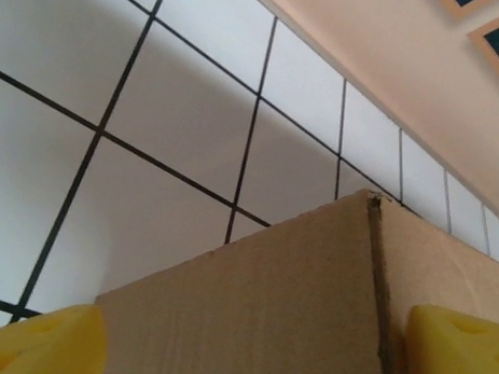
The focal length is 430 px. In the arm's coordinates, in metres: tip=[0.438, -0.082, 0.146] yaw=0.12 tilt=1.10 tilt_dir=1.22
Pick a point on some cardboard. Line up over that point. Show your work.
Cardboard: at (278, 326)
Going straight down, the gripper lands at: (45, 351)
Offset right in the image: about 0.014 m
Offset up in the image: about 0.001 m
Image right, in the arm's axes = (cos(yaw), sin(yaw)) = (cos(0.12), sin(0.12)) = (0.993, 0.120)
Image up, in the arm's axes = (-sin(yaw), cos(yaw)) = (-0.120, 0.993)
Move = offset right * image right + offset up * image up = 0.014 * (0.993, 0.120) + 0.001 * (-0.120, 0.993) = (0.014, 0.003) m
Goal = tip + move = (0.438, -0.082) + (0.014, 0.003) = (0.452, -0.079) m
Length of the move = sqrt(0.014^2 + 0.003^2) = 0.014 m
Lined up to begin with (within 0.02 m)? 0.014 < 0.02, so yes
